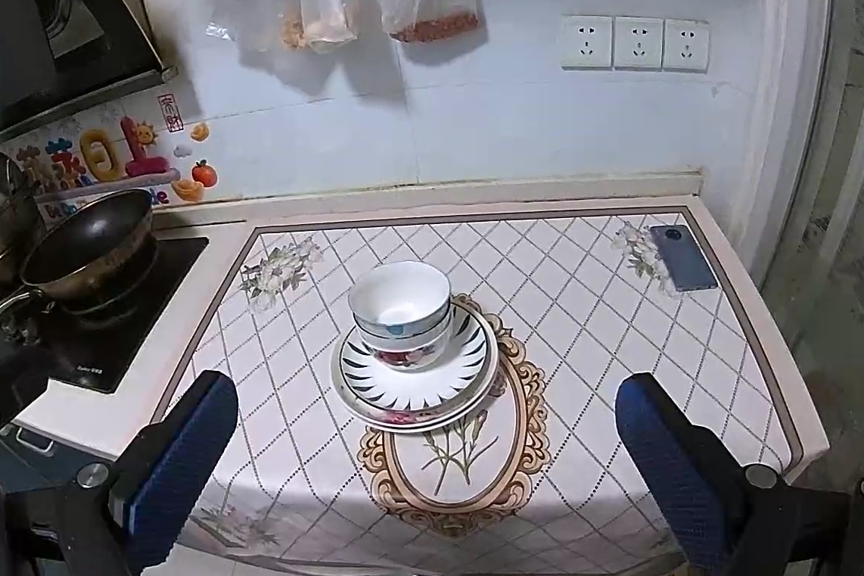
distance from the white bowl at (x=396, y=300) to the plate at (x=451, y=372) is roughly 10.9 cm
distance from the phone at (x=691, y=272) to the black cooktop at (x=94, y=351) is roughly 101.2 cm
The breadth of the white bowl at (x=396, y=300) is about 11.4 cm.
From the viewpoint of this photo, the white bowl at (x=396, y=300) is 56.4 cm away.
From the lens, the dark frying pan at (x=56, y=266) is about 72.8 cm away.
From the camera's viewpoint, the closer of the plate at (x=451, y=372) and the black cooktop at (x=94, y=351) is the plate.
